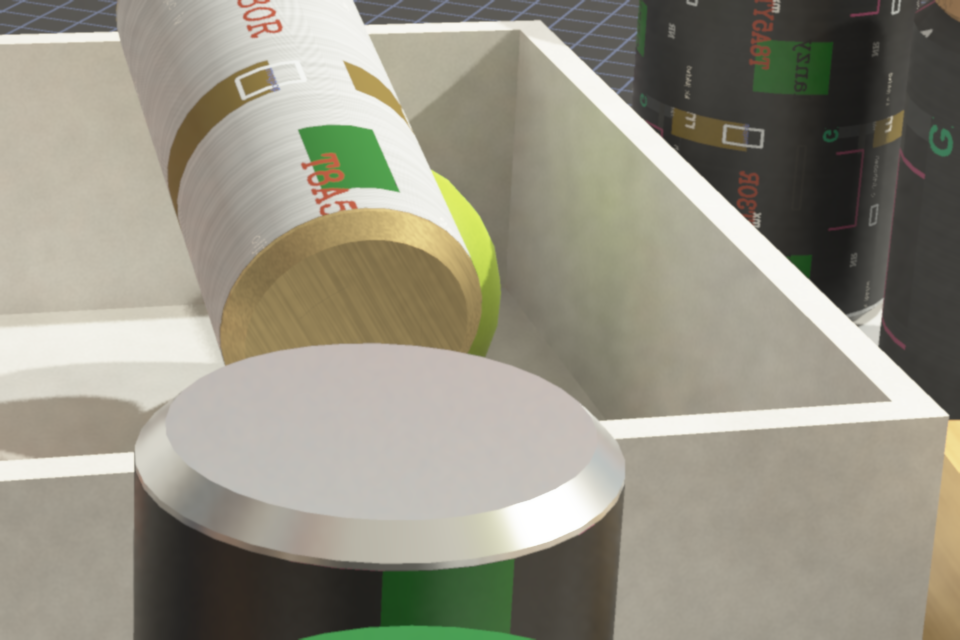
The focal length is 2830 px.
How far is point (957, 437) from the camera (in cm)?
58.4
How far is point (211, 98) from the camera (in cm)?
58.7
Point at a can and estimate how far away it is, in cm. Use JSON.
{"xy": [296, 178], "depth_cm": 55.5}
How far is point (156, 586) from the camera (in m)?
0.370
